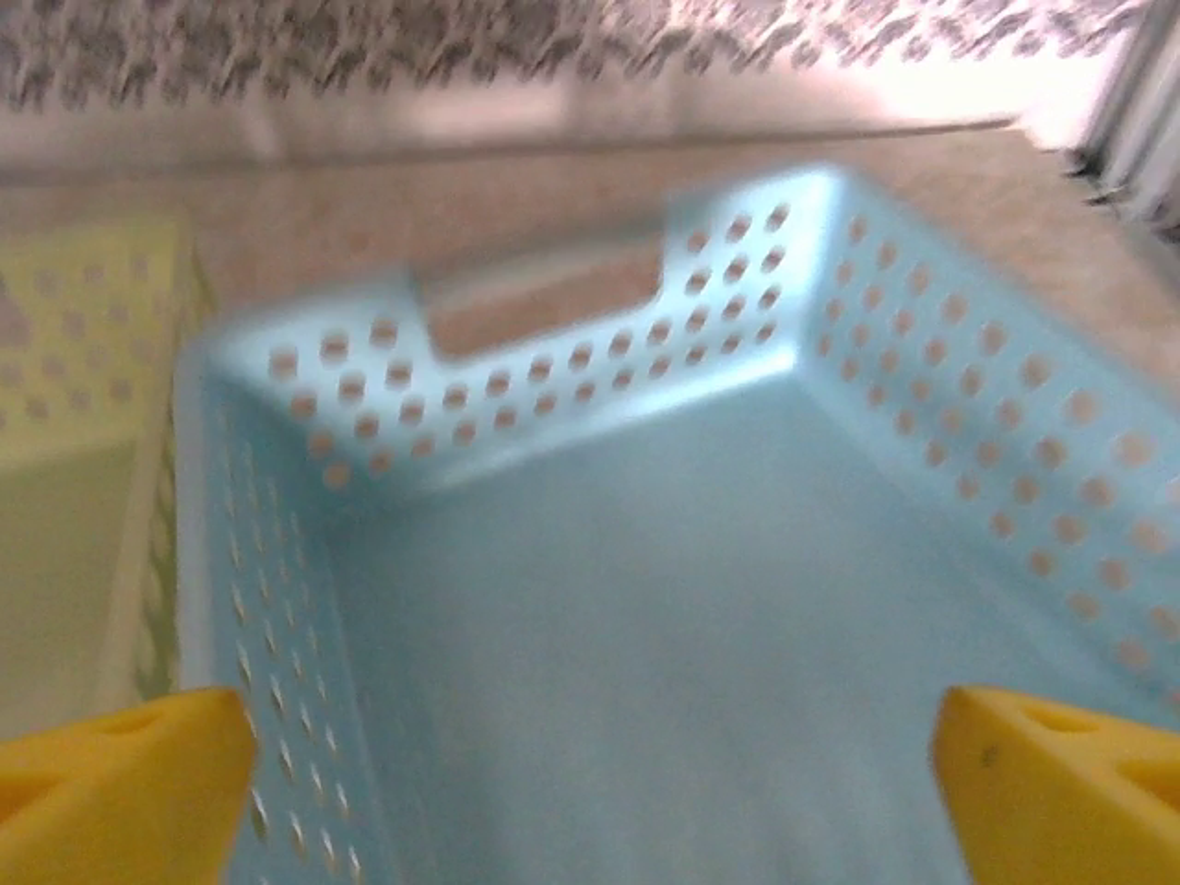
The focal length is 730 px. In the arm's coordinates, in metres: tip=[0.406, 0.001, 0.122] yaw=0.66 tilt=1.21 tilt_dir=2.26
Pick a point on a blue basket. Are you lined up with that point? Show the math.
Blue basket: pixel (554, 397)
Spot straight below the gripper: below the picture
Offset right in the picture: about -0.019 m
Offset up in the picture: about 0.154 m
Picture right, in the arm's axes = (cos(yaw), sin(yaw)) = (cos(0.66), sin(0.66)) = (0.790, 0.613)
Picture up, in the arm's axes = (-sin(yaw), cos(yaw)) = (-0.613, 0.790)
Move = offset right * picture right + offset up * picture up = -0.019 * (0.790, 0.613) + 0.154 * (-0.613, 0.790) = (-0.109, 0.110) m
Target = tip + move = (0.406, 0.001) + (-0.109, 0.110) = (0.297, 0.111) m
Distance to move = sqrt((-0.109)^2 + 0.110^2) = 0.155 m
Lined up (within 0.02 m)? 0.155 >= 0.02, so no
